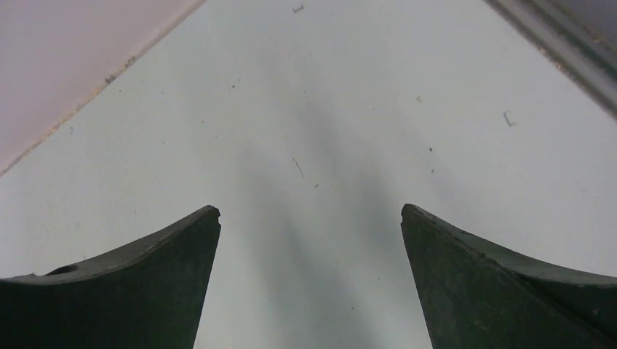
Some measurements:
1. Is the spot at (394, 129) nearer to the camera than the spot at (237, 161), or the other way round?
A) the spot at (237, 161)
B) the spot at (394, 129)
B
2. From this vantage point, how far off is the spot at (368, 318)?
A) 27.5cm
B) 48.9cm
A
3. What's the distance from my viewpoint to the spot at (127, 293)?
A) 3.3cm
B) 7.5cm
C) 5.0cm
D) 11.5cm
B
